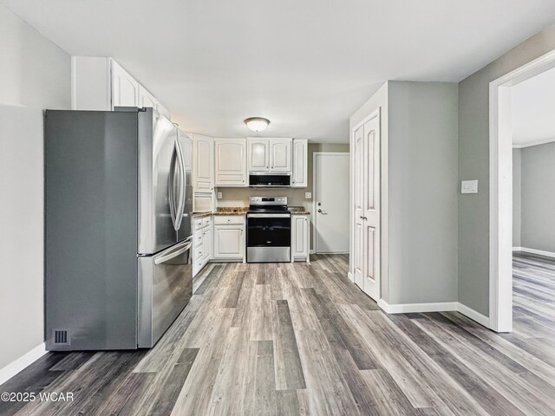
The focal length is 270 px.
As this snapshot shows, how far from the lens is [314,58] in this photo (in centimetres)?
221

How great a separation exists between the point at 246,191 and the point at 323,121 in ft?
7.01

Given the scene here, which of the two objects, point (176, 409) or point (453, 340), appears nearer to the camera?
point (176, 409)

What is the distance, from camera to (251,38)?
76.5 inches

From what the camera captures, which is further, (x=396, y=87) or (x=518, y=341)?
(x=396, y=87)

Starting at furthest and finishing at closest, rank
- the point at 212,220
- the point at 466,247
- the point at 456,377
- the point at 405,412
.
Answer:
the point at 212,220
the point at 466,247
the point at 456,377
the point at 405,412

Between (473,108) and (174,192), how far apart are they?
2.83 metres

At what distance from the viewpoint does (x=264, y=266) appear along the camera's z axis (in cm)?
453

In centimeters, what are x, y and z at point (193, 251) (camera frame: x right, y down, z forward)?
(-119, 62, 382)

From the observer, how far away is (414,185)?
2.67 meters

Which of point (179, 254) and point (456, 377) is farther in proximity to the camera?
point (179, 254)

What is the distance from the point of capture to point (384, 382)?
1.59 metres

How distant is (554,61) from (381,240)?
1819 mm

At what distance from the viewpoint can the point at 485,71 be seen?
2361 millimetres

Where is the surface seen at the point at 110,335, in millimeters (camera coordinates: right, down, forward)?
(-1197, 917, 1921)

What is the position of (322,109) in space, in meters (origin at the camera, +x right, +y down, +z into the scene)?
(0.58, -1.27, 3.45)

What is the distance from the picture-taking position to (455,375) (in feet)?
5.45

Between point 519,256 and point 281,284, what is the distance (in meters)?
4.95

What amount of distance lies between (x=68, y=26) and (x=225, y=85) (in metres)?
1.26

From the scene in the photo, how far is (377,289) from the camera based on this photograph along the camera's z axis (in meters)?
2.83

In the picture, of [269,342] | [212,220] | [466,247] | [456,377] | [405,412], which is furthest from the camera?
[212,220]

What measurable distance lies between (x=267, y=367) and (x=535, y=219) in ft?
22.0

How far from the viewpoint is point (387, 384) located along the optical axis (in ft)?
5.17
